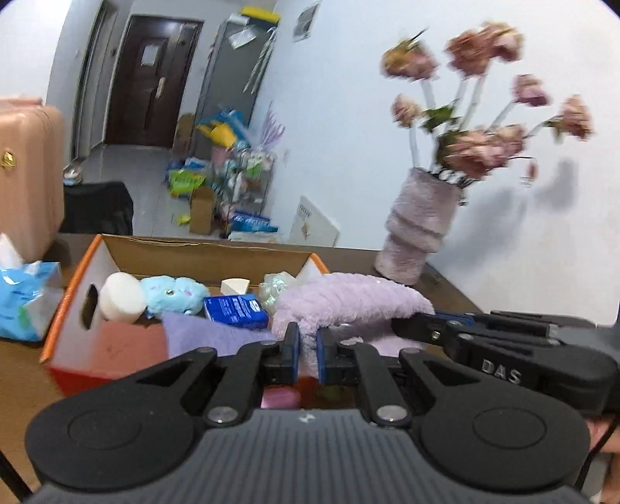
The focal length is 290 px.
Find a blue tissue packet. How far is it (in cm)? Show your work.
Location: (236, 310)
Edge pixels: (205, 312), (266, 312)
Size in the image = 266 - 205 = 61 px
Physical size ≈ 7.8 cm
Distance = focal length · physical size / size in the image = 290 · 7.8 / 61 = 37.1 cm
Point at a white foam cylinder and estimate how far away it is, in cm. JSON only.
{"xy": [122, 296], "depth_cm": 28.1}
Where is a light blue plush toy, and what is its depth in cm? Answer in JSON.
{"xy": [174, 294], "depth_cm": 32.4}
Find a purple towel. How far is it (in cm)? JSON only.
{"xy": [209, 335], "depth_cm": 27.1}
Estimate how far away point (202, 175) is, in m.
2.442
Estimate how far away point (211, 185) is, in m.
2.400
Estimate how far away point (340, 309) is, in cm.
15.7
